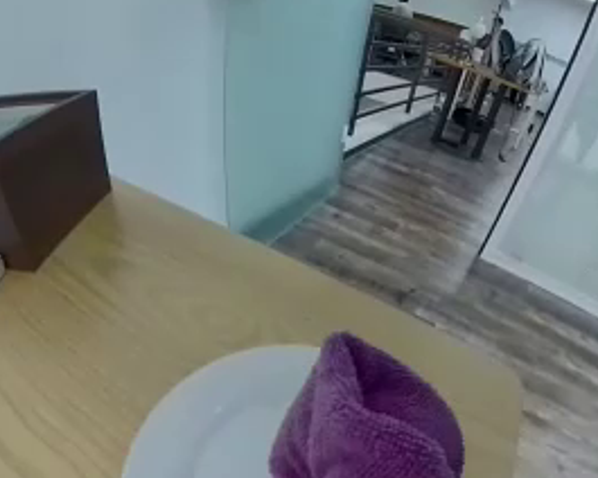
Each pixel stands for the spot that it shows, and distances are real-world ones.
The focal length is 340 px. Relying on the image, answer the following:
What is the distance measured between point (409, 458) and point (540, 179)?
1.68 meters

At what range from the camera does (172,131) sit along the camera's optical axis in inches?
36.86

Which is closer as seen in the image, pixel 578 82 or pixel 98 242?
pixel 98 242

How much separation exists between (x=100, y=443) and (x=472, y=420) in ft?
0.67

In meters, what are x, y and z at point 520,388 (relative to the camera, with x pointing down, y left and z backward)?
(0.097, -0.147, -0.182)

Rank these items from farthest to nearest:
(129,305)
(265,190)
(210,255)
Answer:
(265,190) → (210,255) → (129,305)

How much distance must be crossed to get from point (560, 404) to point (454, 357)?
1.26 m

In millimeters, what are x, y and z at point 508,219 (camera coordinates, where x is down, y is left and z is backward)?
(-136, -1008, -1497)

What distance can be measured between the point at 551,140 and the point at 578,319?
2.985ft

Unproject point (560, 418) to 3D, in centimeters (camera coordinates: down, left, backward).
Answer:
(62.5, -95.1, -89.5)

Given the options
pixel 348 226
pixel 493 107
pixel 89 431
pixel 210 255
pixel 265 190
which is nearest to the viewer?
pixel 89 431

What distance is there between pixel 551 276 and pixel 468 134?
2.12 metres

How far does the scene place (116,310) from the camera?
21.5 cm

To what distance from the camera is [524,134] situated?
3.67 metres

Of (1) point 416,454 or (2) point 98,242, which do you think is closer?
(1) point 416,454

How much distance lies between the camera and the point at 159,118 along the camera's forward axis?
0.89 meters

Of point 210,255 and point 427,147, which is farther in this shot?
point 427,147

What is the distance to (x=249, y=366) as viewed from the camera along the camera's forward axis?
0.18 meters

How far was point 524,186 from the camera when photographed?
139.3 cm

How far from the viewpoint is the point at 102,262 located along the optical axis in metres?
0.25

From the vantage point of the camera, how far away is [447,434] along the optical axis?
8.5 centimetres

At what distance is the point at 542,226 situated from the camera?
4.633ft

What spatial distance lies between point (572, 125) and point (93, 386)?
5.609 ft
